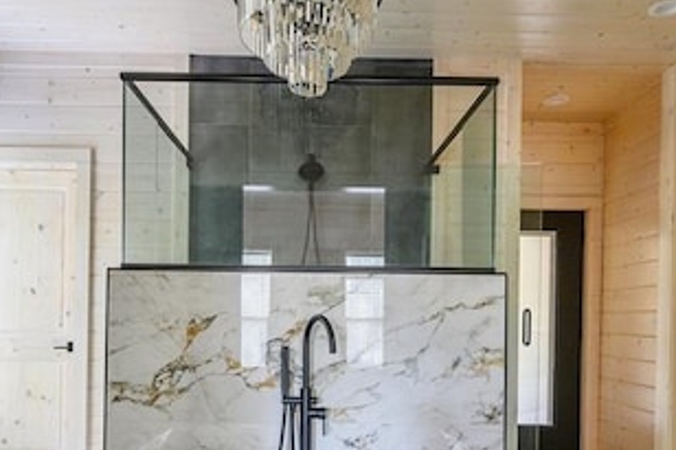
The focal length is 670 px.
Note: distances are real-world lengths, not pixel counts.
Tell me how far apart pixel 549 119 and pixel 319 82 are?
3690 mm

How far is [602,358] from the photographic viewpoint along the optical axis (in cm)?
506

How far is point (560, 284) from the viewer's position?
5180 millimetres

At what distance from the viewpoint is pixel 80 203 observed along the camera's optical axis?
4050 millimetres

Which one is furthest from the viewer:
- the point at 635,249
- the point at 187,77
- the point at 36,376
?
the point at 635,249

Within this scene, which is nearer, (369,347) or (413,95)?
(369,347)

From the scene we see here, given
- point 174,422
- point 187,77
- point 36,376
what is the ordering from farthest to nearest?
1. point 36,376
2. point 187,77
3. point 174,422

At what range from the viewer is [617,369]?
480cm

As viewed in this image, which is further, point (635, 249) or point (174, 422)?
point (635, 249)

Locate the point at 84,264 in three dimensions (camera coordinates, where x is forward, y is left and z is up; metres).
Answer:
(3.99, 1.54, -0.25)

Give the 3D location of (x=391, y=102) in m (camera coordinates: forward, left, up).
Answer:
(3.36, -0.26, 0.58)

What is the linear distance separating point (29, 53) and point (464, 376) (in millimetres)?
3244

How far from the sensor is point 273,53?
1992 mm

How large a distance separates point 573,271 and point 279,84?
2.98m

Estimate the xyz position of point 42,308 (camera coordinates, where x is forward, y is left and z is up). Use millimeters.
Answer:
(4003, 1821, -519)

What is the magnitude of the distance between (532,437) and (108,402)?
115 inches

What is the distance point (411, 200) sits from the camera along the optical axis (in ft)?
10.7

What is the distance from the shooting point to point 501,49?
13.3 feet

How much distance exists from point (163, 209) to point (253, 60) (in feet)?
4.88

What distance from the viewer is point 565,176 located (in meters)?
5.34

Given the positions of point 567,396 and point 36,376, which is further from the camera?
point 567,396

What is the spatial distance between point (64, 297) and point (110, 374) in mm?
1689

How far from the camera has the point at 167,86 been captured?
3.26 meters
